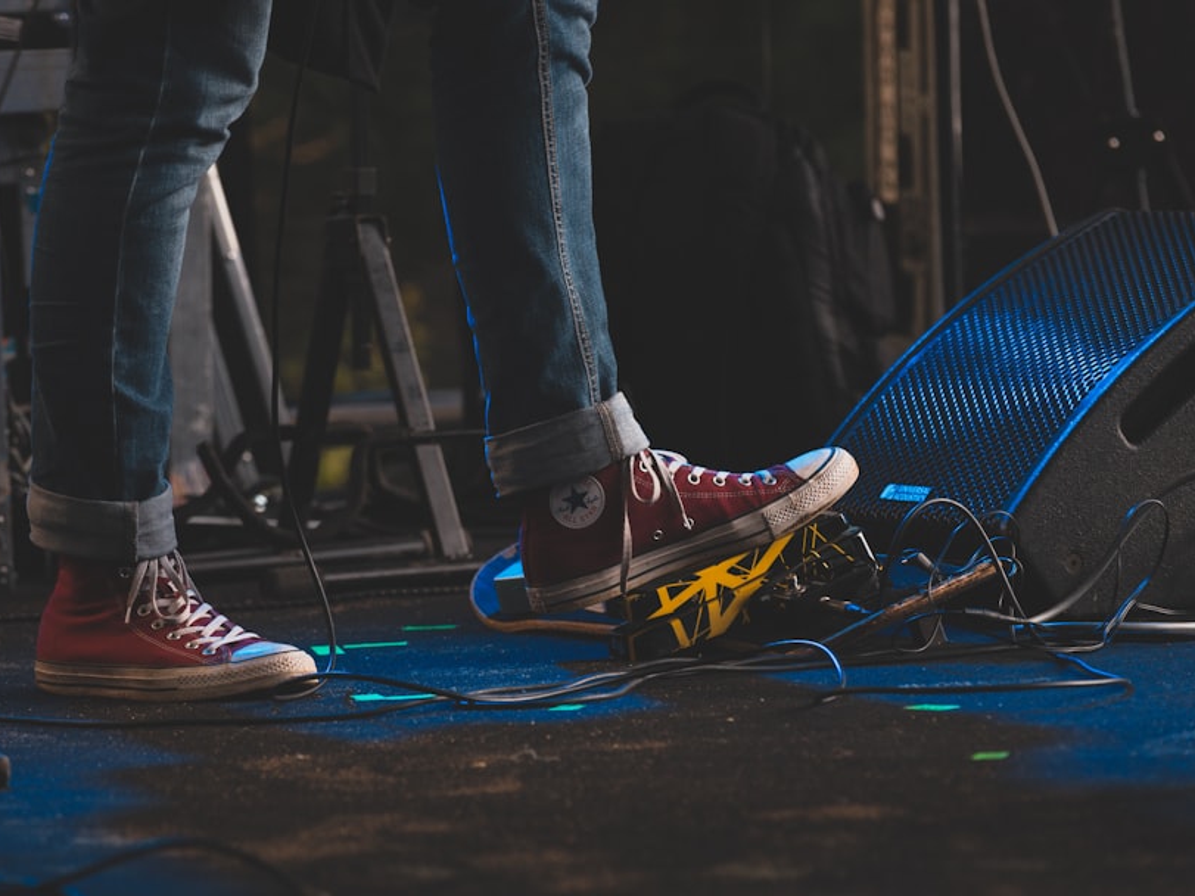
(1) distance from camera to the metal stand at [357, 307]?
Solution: Approximately 3.25m.
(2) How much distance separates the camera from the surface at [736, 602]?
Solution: Approximately 2.41m.
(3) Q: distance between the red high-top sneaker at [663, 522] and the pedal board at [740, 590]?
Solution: Approximately 0.13m.
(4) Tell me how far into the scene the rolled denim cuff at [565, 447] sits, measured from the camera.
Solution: Approximately 2.29m.
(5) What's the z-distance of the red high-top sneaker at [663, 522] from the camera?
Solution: Approximately 2.32m.
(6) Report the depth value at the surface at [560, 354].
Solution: Approximately 2.29m.
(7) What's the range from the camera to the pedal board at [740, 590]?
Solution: Approximately 2.41m.
